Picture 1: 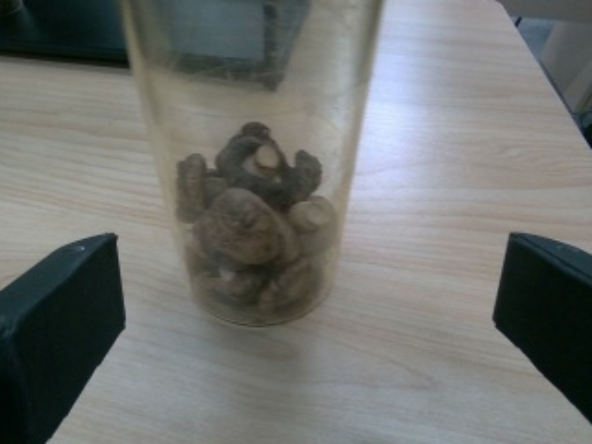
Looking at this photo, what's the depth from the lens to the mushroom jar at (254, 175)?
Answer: 107 mm.
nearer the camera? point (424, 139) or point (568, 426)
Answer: Point (568, 426).
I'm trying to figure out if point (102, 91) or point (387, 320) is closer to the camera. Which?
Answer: Point (387, 320).
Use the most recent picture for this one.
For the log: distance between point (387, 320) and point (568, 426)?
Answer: 63 mm.
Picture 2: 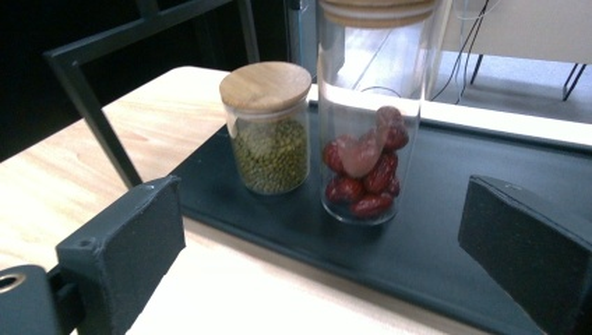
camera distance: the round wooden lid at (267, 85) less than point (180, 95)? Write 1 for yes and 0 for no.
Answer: 1
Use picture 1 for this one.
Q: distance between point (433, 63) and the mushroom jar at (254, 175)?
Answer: 279 mm.
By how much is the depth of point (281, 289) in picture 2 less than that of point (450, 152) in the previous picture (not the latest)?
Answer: 40 mm.
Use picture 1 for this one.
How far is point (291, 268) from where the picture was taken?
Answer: 135 mm.
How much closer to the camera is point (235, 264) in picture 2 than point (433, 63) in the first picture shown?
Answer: 112 mm.
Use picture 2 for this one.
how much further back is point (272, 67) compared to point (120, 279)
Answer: 177 mm.
